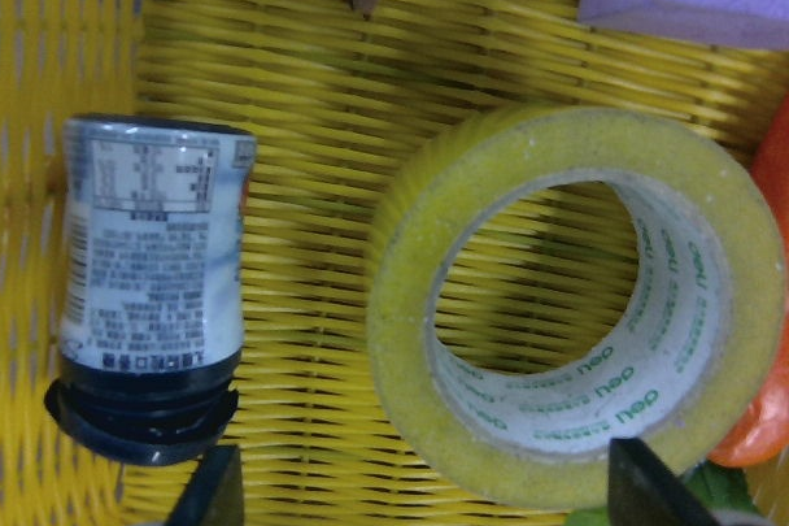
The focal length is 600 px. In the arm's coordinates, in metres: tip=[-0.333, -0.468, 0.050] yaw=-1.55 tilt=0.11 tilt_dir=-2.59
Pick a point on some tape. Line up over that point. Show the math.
Tape: pixel (678, 369)
Spot straight below the gripper: (420, 453)
Error right in the picture ≈ 0.075 m
Error up in the picture ≈ 0.014 m
Picture right, in the arm's axes = (cos(yaw), sin(yaw)) = (cos(-1.55), sin(-1.55)) = (0.021, -1.000)
Picture up, in the arm's axes = (-sin(yaw), cos(yaw)) = (1.000, 0.021)
Move = error right × picture right + error up × picture up = 0.075 × (0.021, -1.000) + 0.014 × (1.000, 0.021) = (0.016, -0.075) m
New position = tip + move = (-0.333, -0.468) + (0.016, -0.075) = (-0.317, -0.543) m
Length of the move = √(0.016² + (-0.075)²) = 0.077 m
Lined up already (within 0.02 m)? 0.077 ≥ 0.02, so no
